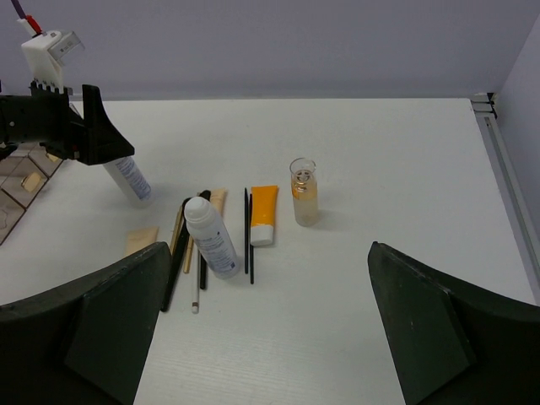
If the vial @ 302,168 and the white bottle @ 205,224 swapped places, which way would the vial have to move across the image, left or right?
left
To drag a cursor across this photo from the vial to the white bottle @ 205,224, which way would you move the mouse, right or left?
left
